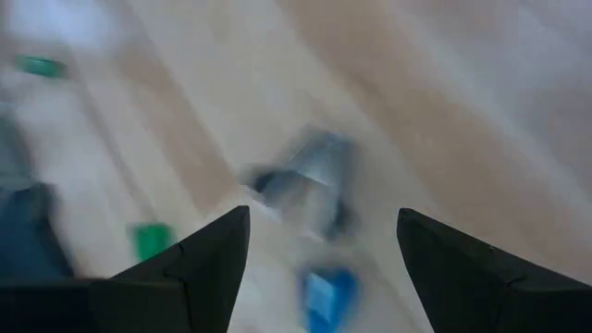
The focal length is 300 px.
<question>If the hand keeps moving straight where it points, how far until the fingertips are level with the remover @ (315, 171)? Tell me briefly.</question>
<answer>The approach-axis offset between the TCP and the remover @ (315, 171) is 47 millimetres.</answer>
